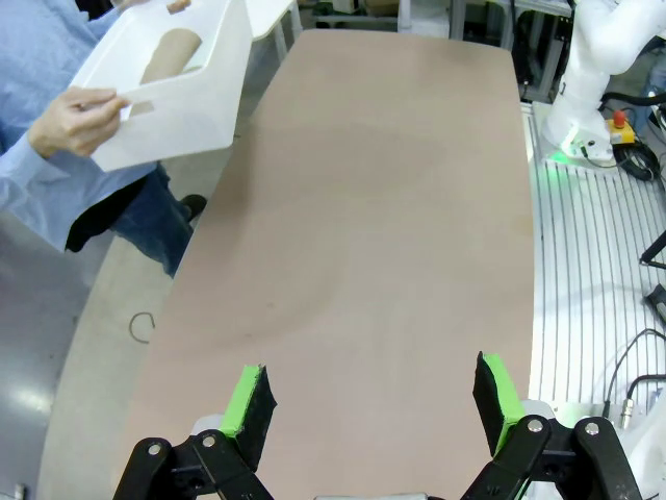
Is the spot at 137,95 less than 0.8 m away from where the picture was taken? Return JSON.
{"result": true}
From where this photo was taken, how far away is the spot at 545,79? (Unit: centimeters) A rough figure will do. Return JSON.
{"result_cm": 177}
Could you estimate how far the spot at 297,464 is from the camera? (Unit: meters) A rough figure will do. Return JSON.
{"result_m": 0.47}
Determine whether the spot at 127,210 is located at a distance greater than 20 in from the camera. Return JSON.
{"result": true}
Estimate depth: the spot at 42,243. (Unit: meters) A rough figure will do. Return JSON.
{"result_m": 1.92}
